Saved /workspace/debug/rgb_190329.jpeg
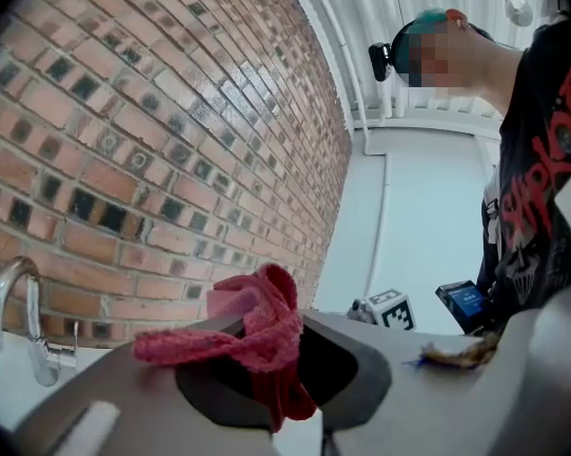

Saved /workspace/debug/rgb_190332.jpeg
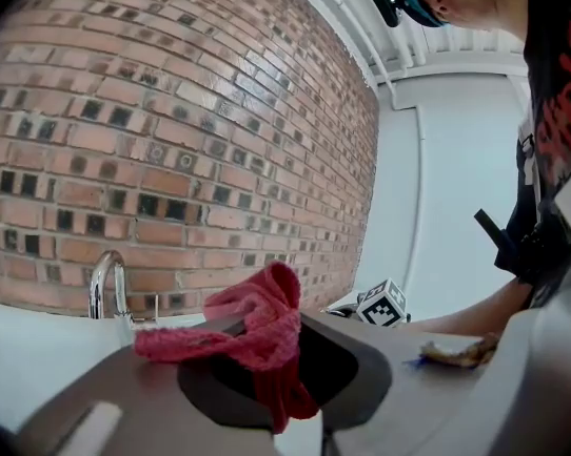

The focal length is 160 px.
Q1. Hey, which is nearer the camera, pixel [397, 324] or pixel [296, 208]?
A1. Pixel [397, 324].

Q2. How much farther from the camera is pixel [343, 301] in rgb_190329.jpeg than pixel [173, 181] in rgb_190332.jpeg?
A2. 758 millimeters.

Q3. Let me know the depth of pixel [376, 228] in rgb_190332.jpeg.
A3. 1162 millimeters.

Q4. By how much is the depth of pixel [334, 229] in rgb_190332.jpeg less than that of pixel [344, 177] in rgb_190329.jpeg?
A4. 552 millimeters.

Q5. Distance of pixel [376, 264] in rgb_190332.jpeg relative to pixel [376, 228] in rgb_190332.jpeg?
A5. 296 millimeters.

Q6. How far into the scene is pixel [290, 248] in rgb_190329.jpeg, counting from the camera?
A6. 791 millimeters.

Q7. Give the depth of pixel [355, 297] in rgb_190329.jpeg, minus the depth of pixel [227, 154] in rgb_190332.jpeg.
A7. 648 millimeters.

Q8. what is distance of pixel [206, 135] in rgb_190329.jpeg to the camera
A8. 352 millimeters.

